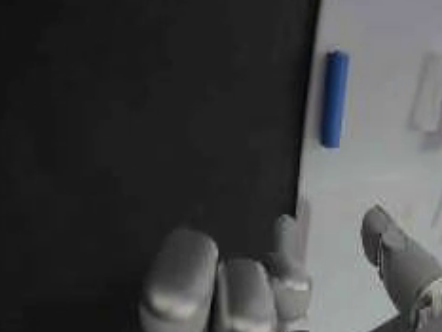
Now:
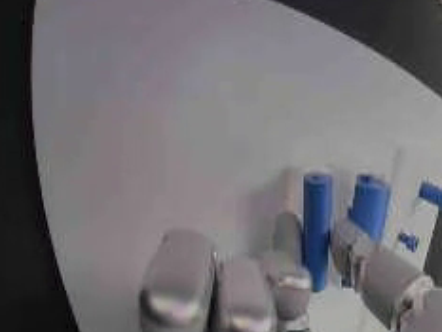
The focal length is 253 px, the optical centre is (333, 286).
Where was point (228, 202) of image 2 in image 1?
[397, 54]
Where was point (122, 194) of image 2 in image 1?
[350, 18]
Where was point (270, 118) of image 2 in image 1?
[426, 16]
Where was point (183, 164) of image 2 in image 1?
[382, 19]
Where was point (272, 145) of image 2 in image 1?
[424, 32]
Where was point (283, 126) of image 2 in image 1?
[431, 24]
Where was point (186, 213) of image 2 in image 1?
[377, 49]
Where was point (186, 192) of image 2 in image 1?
[380, 37]
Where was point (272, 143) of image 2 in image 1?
[424, 31]
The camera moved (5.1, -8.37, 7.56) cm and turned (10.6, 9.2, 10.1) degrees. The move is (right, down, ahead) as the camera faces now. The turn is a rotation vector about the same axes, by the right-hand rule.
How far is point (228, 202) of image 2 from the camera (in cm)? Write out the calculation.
In image 1: (397, 54)
Lens distortion: too large to triangulate
Depth by eye ≈ 11.8 cm
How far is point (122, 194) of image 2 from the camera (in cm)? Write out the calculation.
In image 1: (350, 18)
Lens distortion: too large to triangulate
Depth by eye ≈ 7.8 cm
